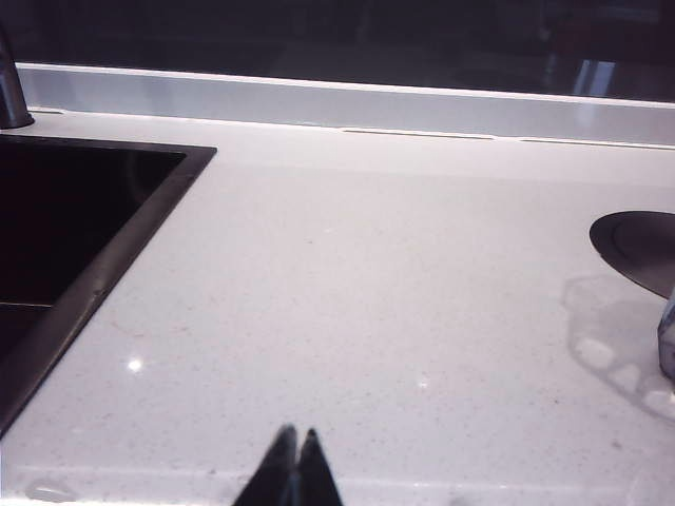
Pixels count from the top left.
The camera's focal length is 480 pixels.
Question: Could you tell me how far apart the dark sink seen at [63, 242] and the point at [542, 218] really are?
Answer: Roughly 15.3 inches

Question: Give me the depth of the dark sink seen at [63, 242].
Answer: Roughly 14.0 inches

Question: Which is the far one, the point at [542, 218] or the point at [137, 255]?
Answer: The point at [542, 218]

